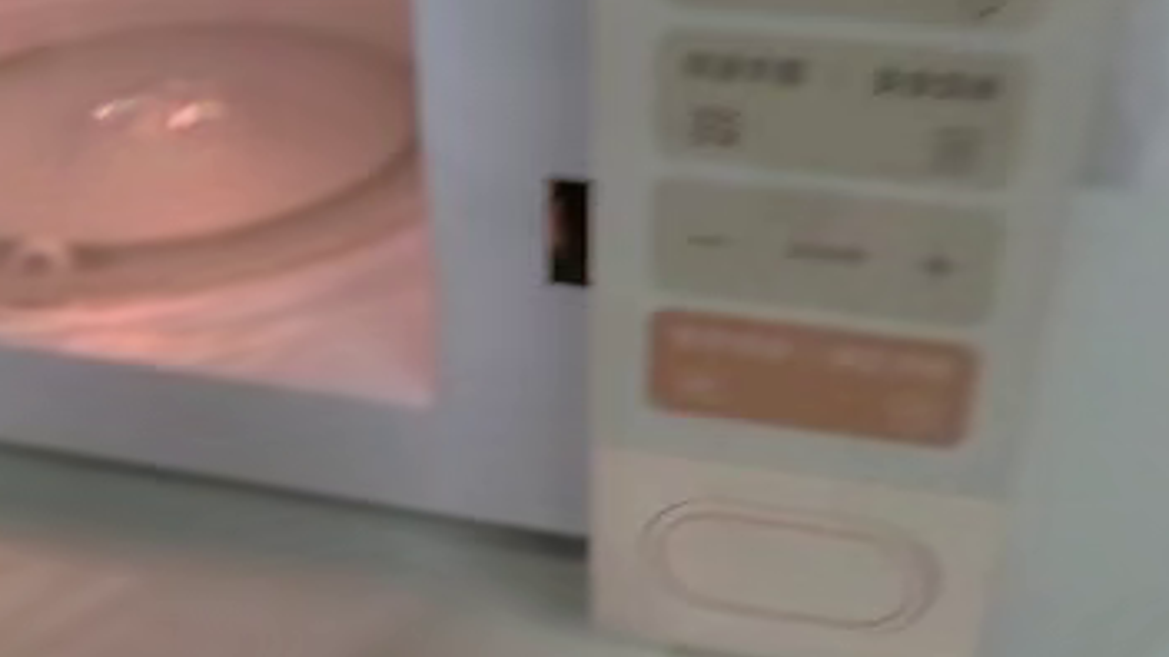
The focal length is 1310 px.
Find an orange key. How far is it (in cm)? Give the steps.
Position in the image: (815, 386)
Edges: (649, 357), (972, 398)
Span in pixels = √((972 − 649)² + (398 − 357)²) = 326 px
Actual span ≈ 5.8 cm
Distance = focal length × actual span / span in pixels = 1310 × 5.8 / 326 = 23.3 cm
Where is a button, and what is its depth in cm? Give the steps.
Position in the image: (798, 565)
Edges: (642, 546), (938, 590)
Span in pixels = √((938 − 642)² + (590 − 546)²) = 299 px
Actual span ≈ 5.9 cm
Distance = focal length × actual span / span in pixels = 1310 × 5.9 / 299 = 25.8 cm
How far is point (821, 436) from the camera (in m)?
0.243
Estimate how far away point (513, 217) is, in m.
0.247
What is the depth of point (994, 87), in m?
0.201
